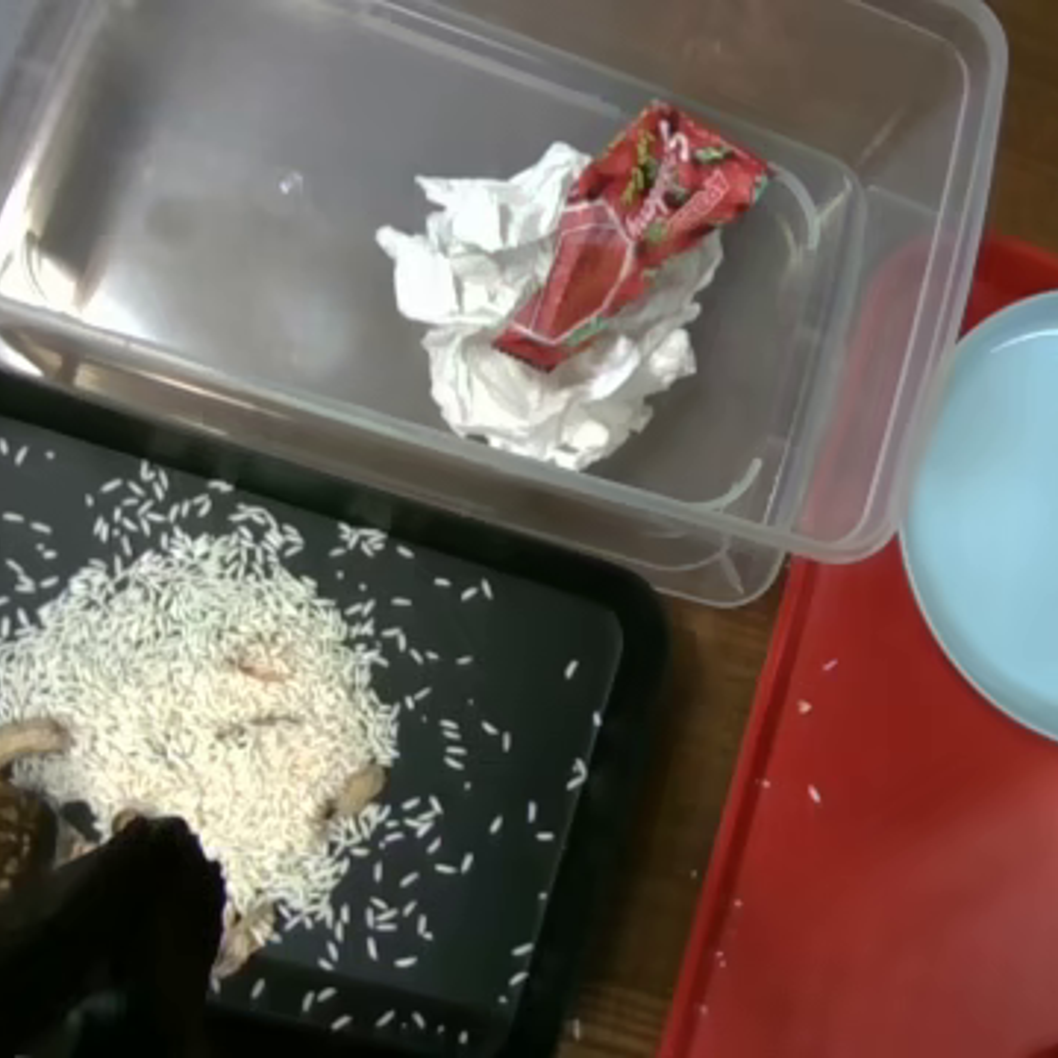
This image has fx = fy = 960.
the red wrapper width across:
4 cm
